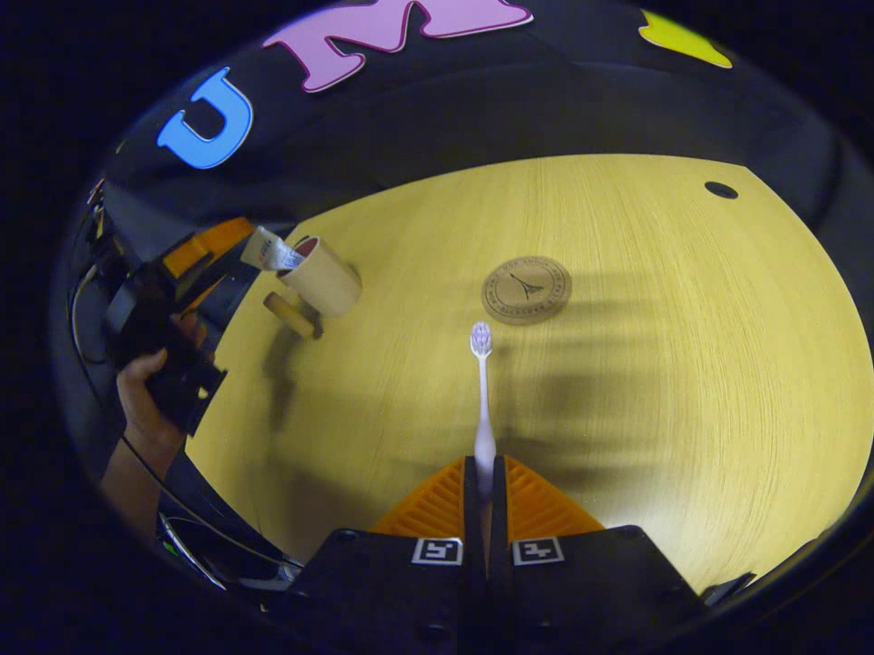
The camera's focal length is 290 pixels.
Quick check: the round coaster wider than 6.7 cm? Write 1 for yes and 0 for no.
1
Calculate the distance from the toothbrush @ column 482, row 333 to the round coaster @ column 526, row 292. Give it in centimeters. Leave out the unit.
11.4
